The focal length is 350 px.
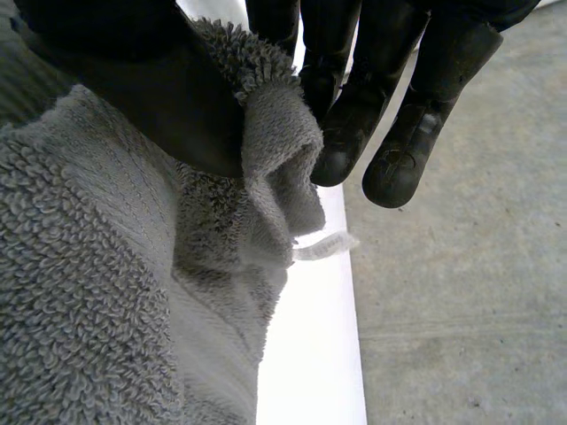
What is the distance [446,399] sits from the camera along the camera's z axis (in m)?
0.489

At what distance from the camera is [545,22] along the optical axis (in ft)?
2.169

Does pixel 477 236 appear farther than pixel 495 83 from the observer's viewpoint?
No

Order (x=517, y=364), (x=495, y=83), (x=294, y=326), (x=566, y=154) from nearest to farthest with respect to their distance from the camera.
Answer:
(x=294, y=326), (x=517, y=364), (x=566, y=154), (x=495, y=83)

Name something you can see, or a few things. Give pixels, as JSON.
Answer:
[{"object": "small white label", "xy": [324, 247]}]

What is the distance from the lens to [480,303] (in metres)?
0.519

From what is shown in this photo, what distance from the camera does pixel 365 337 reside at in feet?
1.864

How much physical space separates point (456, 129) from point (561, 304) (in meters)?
0.333

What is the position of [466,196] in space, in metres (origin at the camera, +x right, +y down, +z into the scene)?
(0.317, -0.023, 0.591)

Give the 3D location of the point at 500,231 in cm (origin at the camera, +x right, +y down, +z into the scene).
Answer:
(34.8, 3.5, 54.6)

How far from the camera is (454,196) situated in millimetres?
600

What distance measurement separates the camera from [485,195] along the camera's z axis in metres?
0.578

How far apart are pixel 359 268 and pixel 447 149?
0.275m

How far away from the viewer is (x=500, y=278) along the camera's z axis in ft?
1.709

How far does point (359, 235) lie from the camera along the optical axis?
0.644 meters

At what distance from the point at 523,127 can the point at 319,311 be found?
0.484 metres

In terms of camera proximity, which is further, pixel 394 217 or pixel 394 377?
pixel 394 217

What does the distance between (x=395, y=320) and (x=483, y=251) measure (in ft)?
0.577
